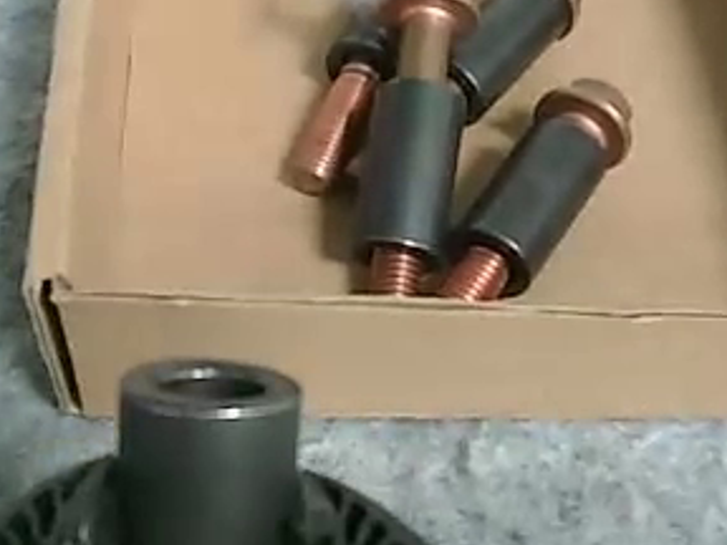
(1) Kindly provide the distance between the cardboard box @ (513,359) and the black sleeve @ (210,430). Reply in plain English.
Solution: I'd say 3.6 inches.
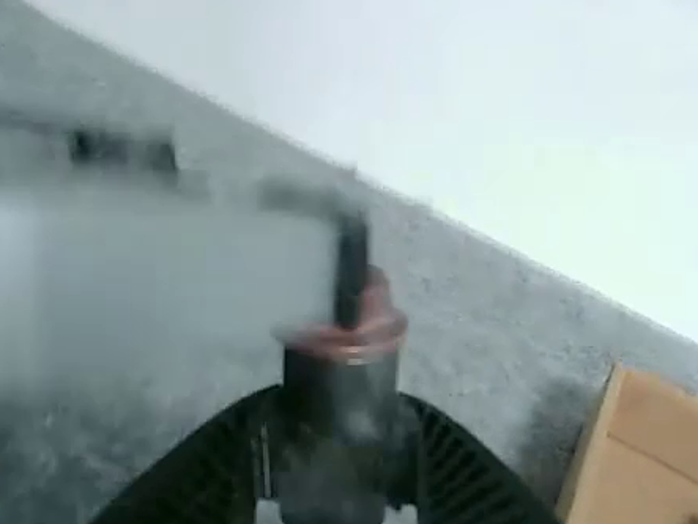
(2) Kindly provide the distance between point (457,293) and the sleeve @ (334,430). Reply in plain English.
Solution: I'd say 12.7 inches.
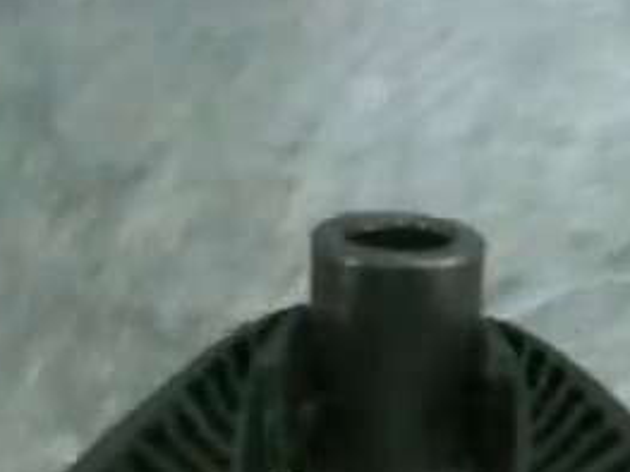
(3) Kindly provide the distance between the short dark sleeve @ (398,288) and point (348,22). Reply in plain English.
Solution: I'd say 3.6 inches.
